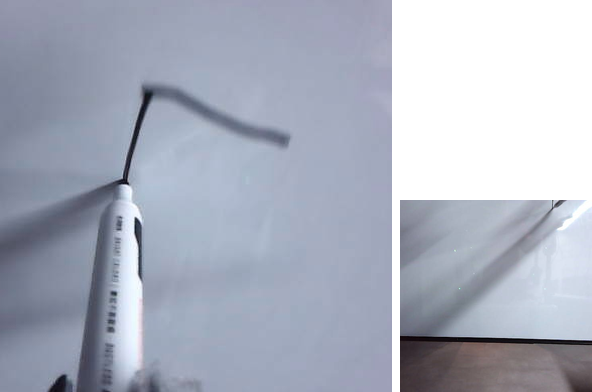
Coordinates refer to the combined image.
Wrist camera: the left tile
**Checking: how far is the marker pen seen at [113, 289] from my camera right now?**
That's 4.9 inches.

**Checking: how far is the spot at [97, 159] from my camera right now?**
That's 7.0 inches.

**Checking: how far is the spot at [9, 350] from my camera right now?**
That's 9.6 inches.

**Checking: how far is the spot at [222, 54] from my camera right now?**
That's 6.1 inches.

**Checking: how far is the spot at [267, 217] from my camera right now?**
That's 7.2 inches.

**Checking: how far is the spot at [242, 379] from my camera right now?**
That's 9.0 inches.

